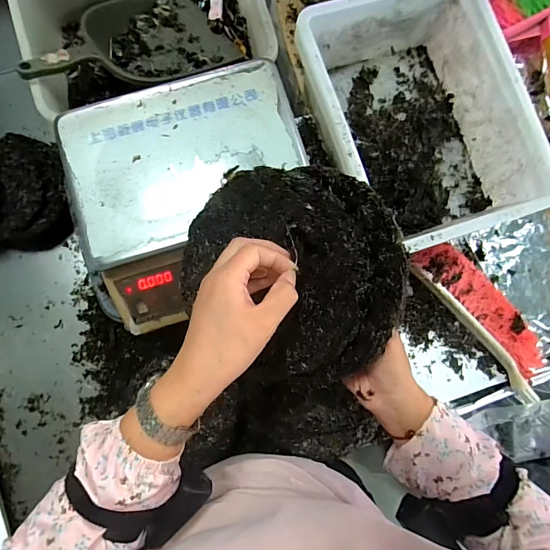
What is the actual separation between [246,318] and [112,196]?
332 millimetres

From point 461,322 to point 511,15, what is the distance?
0.530m

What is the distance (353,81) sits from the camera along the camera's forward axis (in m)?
0.635

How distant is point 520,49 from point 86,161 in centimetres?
80.0

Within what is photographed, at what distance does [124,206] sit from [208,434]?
1.414 ft

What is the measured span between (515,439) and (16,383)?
934 mm

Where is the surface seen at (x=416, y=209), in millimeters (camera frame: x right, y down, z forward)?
(222, -104, 598)

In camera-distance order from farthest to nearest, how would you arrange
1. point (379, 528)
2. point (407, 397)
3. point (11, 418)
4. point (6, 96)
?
point (6, 96) → point (11, 418) → point (407, 397) → point (379, 528)

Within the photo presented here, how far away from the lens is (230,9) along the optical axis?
2.297ft

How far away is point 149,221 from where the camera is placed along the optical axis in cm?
49.6

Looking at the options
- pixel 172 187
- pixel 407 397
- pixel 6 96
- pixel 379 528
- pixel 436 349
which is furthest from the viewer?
pixel 6 96

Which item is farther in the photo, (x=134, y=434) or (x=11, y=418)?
(x=11, y=418)

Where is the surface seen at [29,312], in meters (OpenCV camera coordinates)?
(-0.523, 0.079, 0.746)

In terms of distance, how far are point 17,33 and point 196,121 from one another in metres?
0.356

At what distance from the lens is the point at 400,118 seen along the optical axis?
2.074 feet

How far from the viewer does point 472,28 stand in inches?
22.96

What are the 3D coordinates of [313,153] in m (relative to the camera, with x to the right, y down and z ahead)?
(0.062, -0.201, 0.617)

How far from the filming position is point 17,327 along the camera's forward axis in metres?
0.739

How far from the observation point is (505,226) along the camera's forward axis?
25.72 inches

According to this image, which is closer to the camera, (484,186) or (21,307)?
(484,186)

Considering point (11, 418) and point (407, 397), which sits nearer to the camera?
point (407, 397)

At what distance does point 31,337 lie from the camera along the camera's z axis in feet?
2.421

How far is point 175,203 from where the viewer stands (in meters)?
0.499
